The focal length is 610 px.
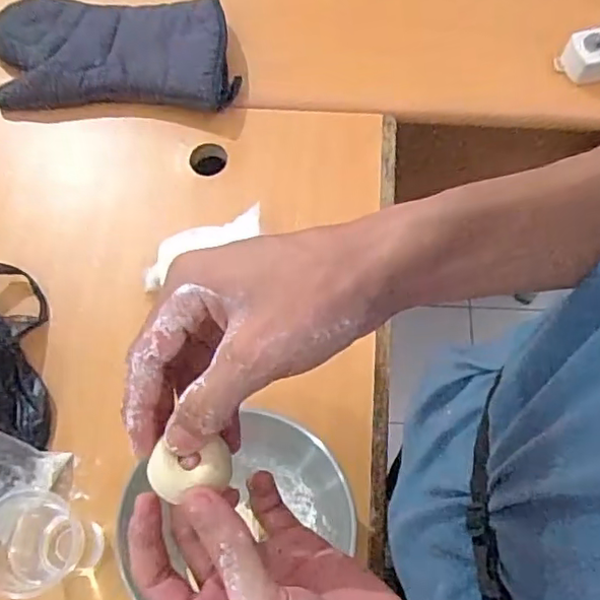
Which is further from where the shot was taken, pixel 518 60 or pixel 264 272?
pixel 518 60

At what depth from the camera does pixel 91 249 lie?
0.82 m

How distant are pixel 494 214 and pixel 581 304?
0.07 meters

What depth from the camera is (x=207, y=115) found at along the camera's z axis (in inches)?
32.46

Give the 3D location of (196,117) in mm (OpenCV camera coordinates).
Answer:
(-139, -240, 823)

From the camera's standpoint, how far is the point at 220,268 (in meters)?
0.26

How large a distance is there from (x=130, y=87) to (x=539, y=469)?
721 millimetres

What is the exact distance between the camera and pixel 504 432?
36.7cm

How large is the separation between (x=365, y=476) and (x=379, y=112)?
48.7 cm

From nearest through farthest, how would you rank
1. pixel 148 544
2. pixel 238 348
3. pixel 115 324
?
pixel 238 348 → pixel 148 544 → pixel 115 324

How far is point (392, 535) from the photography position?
52.4cm

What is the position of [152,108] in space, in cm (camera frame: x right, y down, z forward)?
(-19.7, -25.3, 82.4)

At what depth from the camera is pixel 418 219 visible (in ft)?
0.88

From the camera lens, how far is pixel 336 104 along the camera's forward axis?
0.84 m

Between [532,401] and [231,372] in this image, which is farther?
[532,401]

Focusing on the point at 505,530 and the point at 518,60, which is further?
the point at 518,60

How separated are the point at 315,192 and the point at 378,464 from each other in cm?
37.4

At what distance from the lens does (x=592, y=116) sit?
85.0 cm

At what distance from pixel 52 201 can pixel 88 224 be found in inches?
2.27

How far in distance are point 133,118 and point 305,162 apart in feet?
0.78

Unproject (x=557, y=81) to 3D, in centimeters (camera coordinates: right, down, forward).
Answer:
(35.7, -30.1, 89.6)

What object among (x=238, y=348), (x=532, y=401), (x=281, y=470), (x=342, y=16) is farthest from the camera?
(x=342, y=16)

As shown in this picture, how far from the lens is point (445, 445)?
1.576 feet
